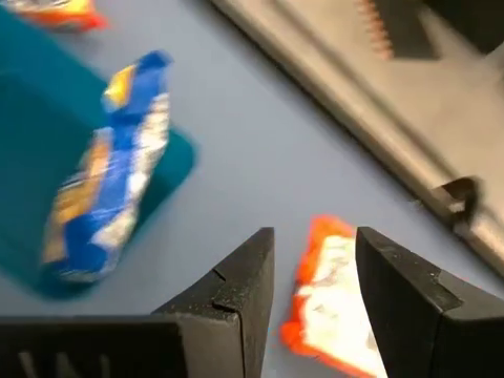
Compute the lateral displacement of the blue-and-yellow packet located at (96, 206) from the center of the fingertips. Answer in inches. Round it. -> Left 4 inches
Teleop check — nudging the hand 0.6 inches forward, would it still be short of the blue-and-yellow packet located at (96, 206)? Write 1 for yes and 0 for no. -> 1
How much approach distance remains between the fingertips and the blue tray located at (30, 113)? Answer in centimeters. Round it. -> Roughly 17 centimeters
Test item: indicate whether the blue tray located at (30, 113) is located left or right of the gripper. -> Left
